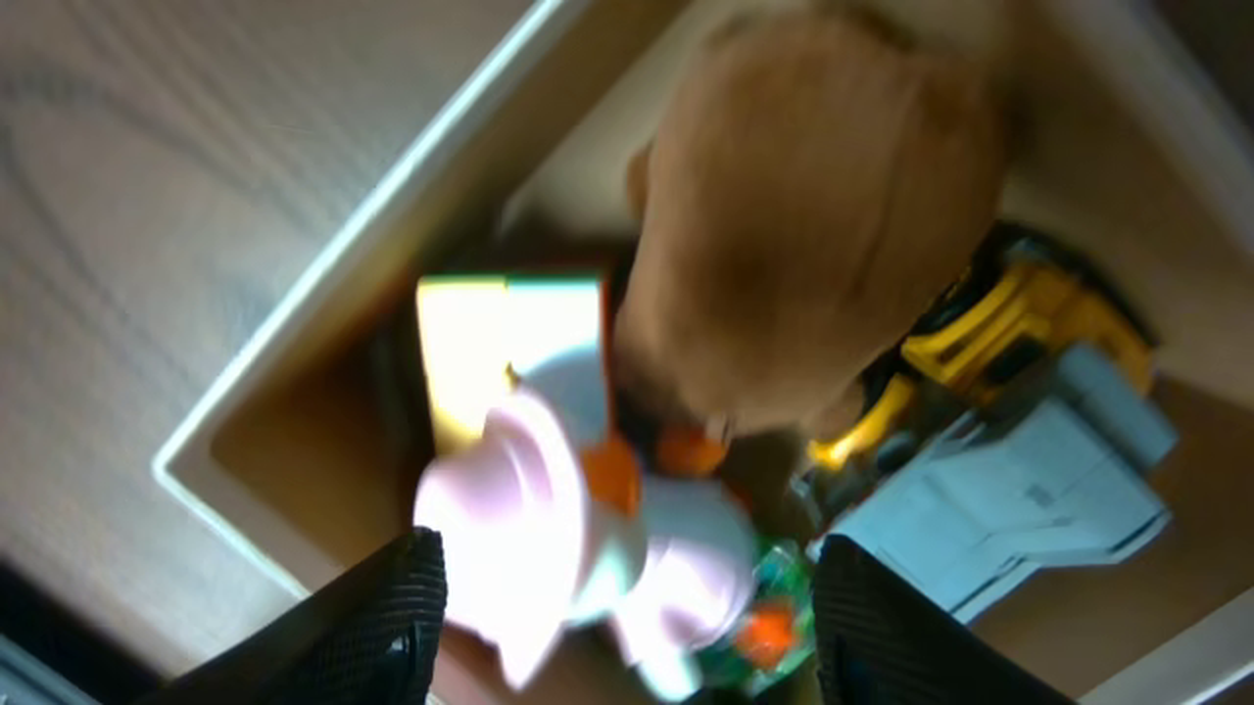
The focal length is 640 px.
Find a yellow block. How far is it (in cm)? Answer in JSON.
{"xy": [492, 324], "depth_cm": 17.0}
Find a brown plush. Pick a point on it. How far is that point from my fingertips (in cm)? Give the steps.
Where the fingertips would meet: at (619, 583), depth ≈ 9.5 cm
Brown plush: at (823, 216), depth ≈ 12.7 cm
Ahead = object depth − fingertip depth = 12.7 − 9.5 = 3.2 cm
Right of the fingertips ≈ 4.1 cm
Down from the fingertips ≈ -6.1 cm
Distance = √(ahead² + right² + down²) = √(3.2² + 4.1² + (-6.1)²) = 8.0 cm
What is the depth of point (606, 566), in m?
0.133
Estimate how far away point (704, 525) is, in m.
0.172
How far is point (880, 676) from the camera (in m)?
0.073
